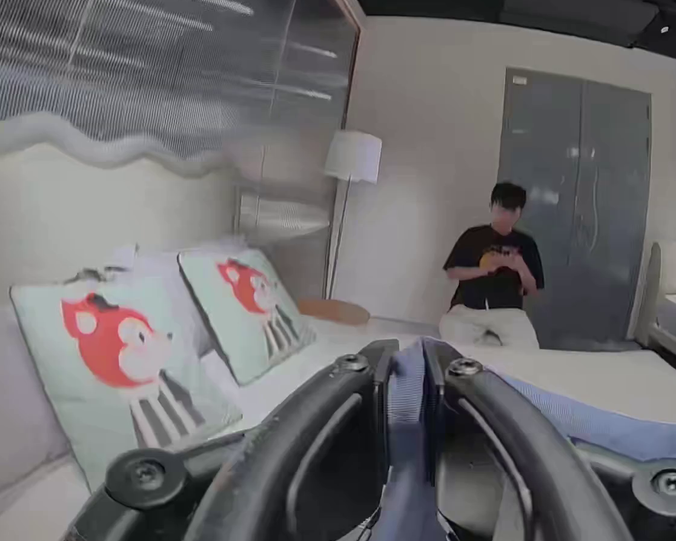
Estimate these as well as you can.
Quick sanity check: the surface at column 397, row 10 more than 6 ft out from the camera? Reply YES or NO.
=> YES.
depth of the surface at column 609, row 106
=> The camera sees the surface at column 609, row 106 at a depth of 6.8 ft.
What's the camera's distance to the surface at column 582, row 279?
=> As far as I can tell, the surface at column 582, row 279 is 8.1 ft from the camera.
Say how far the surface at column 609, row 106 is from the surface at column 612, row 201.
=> Measured in 3D, the distance from the surface at column 609, row 106 to the surface at column 612, row 201 is 2.9 ft.
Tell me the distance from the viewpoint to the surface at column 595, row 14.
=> The depth of the surface at column 595, row 14 is 5.4 ft.
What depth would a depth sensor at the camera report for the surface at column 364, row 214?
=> The distance between the lens and the surface at column 364, row 214 is 9.7 ft.
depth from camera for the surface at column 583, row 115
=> Along the camera's viewing axis, the surface at column 583, row 115 is 7.2 ft out.
